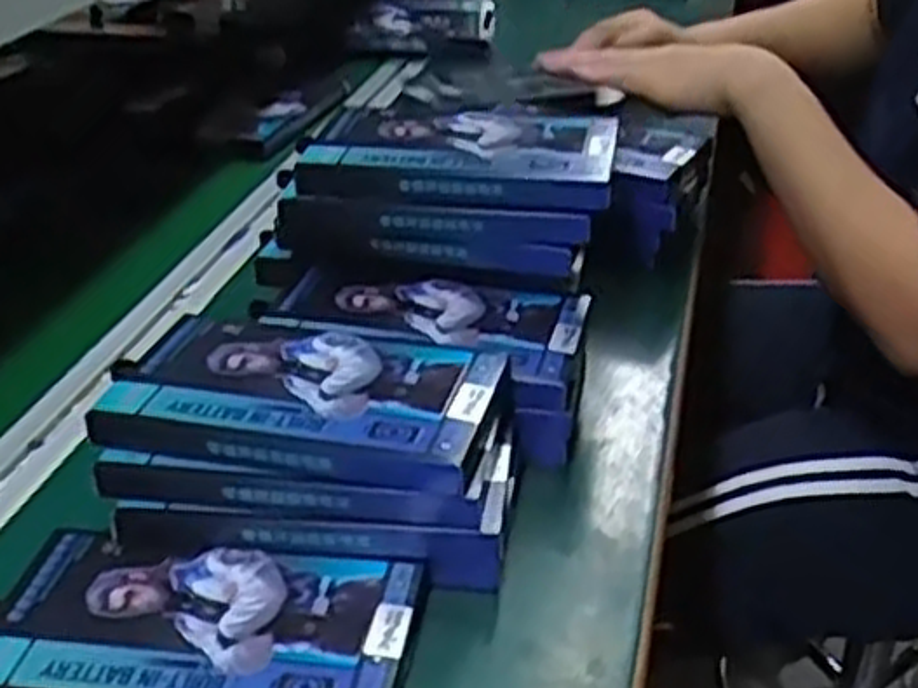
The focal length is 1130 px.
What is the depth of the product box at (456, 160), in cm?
61.8
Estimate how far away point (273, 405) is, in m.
0.50
